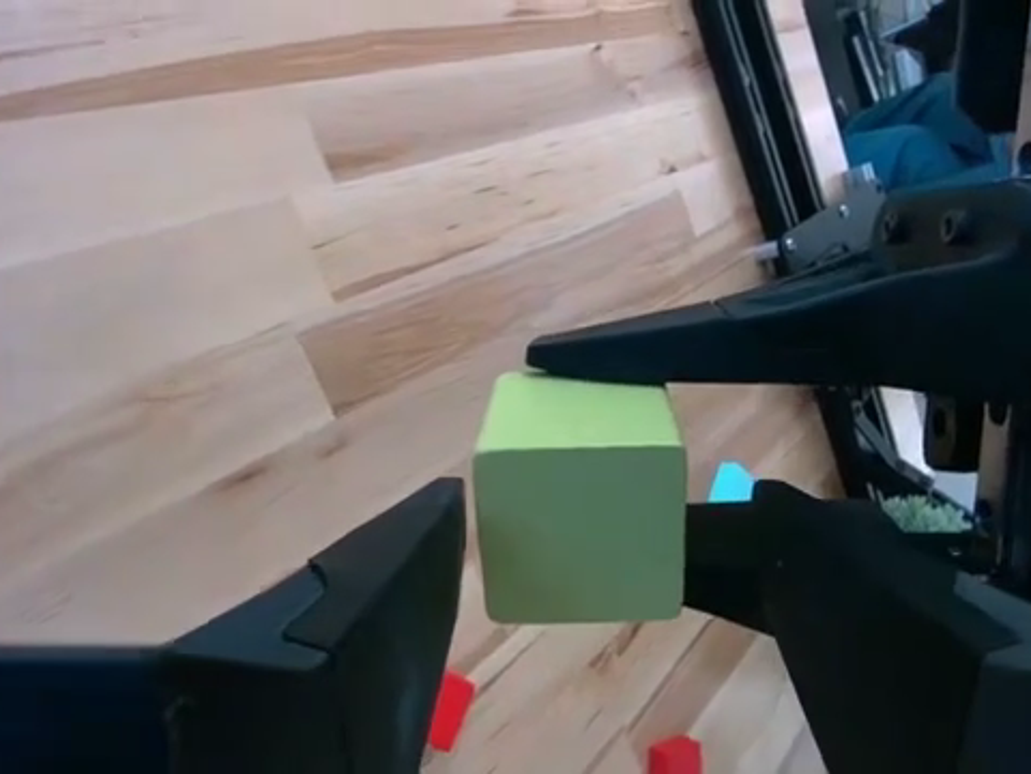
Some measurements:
**I'm about to grab the green block. How wide is it? In centimeters, please.**
Roughly 3.2 centimetres.

